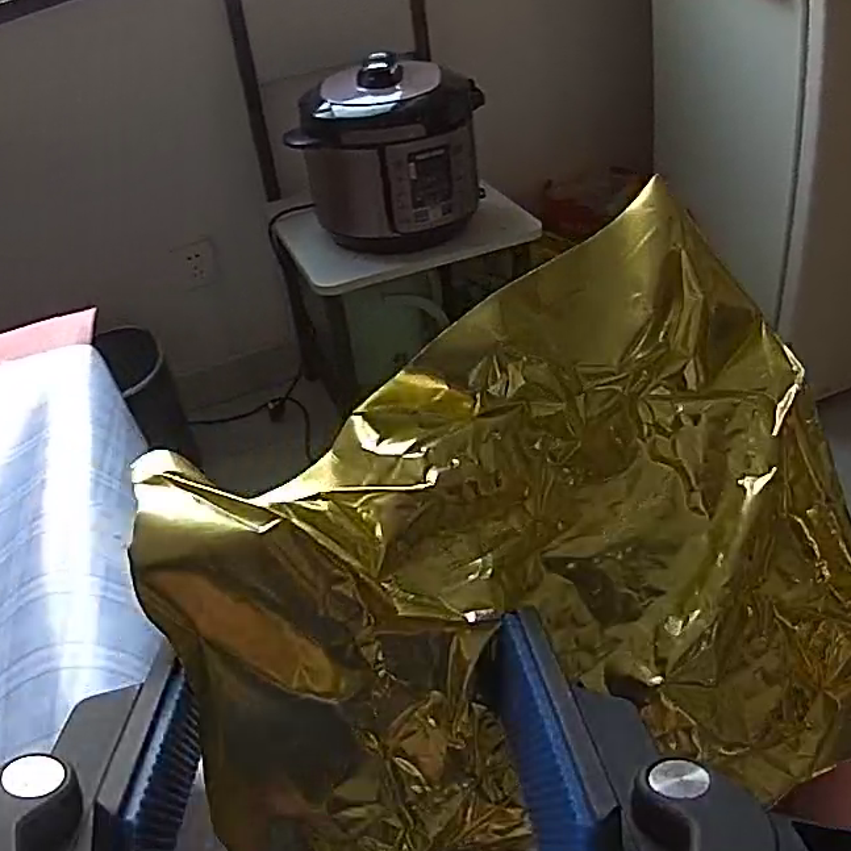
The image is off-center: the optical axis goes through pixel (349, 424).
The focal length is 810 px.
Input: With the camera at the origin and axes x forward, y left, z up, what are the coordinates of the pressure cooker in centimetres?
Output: [112.2, -6.2, 38.5]
